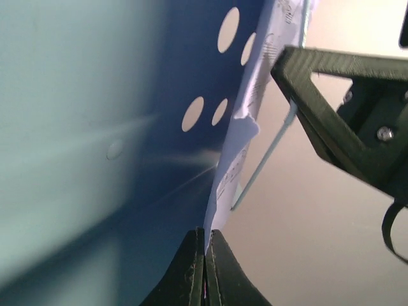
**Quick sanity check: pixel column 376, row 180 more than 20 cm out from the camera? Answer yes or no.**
no

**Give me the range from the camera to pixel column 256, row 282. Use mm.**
577 mm

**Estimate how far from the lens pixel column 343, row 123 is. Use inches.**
4.9 in

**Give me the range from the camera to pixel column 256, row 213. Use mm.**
524 mm

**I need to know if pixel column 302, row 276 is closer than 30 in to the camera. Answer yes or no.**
yes

